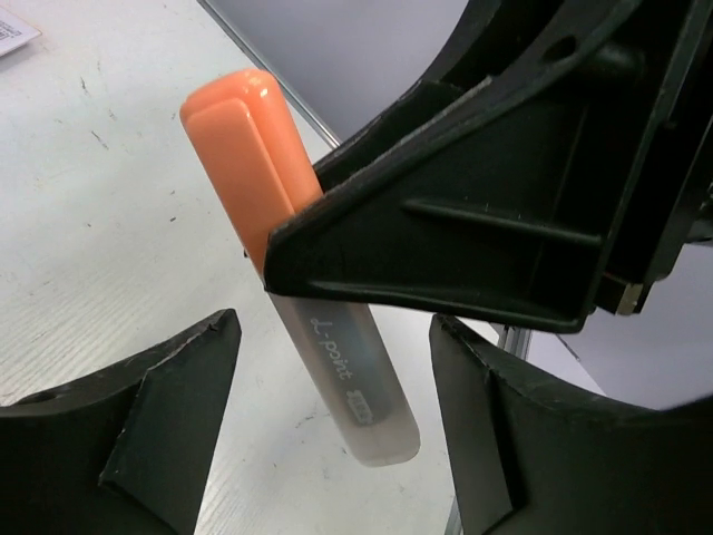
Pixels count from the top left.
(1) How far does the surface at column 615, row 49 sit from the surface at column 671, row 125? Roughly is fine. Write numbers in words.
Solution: Two centimetres
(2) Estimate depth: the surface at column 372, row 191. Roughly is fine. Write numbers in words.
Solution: Nine centimetres
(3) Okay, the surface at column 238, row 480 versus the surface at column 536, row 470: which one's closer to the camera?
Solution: The surface at column 536, row 470
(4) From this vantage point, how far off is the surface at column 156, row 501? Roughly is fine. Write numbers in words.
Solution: Nine centimetres
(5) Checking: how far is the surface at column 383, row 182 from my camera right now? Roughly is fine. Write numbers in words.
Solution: Nine centimetres
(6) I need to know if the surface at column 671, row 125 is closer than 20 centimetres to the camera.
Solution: Yes
